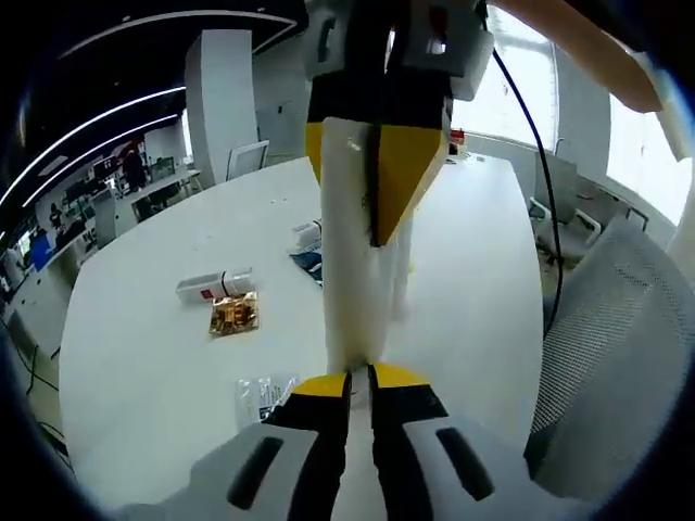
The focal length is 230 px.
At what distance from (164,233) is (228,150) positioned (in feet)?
7.588

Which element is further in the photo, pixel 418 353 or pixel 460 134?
pixel 460 134

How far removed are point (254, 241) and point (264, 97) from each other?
3.552m

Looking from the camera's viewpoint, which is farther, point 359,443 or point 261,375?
point 261,375

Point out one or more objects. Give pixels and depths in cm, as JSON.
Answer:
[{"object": "small white bottle", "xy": [213, 286], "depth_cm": 25.8}, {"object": "white tube", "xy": [350, 271], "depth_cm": 8.9}]

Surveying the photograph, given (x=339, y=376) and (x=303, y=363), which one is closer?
(x=339, y=376)

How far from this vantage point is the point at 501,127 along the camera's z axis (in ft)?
5.227

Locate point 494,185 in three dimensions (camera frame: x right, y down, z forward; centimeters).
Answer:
(51.9, -27.4, 69.3)

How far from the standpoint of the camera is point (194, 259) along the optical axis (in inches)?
14.13

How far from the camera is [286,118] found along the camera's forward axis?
2.732 m

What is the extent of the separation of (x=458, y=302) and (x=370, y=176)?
225 millimetres

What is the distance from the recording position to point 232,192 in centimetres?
73.0

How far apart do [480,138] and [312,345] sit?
236.6 centimetres

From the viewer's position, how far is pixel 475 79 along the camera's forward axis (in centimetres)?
5.0

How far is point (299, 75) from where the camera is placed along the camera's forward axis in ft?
7.520

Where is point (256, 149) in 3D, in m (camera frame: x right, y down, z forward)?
(-0.561, -0.647, 1.151)

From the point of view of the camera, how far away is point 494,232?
0.390 metres

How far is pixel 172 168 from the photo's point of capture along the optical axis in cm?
233.5
